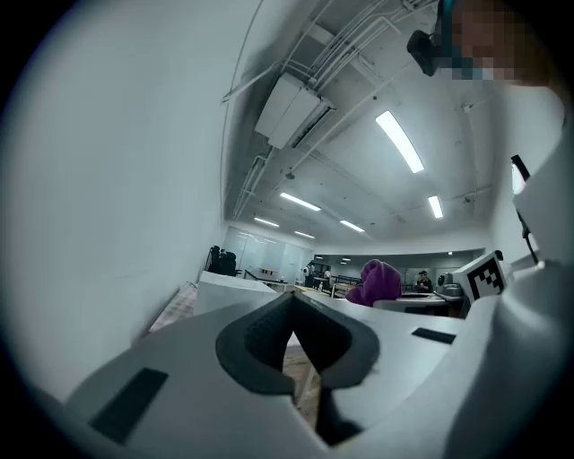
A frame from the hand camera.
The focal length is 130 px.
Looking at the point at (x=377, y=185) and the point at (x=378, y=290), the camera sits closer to the point at (x=378, y=290).
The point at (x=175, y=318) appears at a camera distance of 0.51 meters.
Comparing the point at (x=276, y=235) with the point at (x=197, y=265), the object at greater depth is the point at (x=276, y=235).
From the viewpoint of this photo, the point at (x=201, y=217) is 1.46 meters away.
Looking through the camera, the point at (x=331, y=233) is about 6.32 meters away.
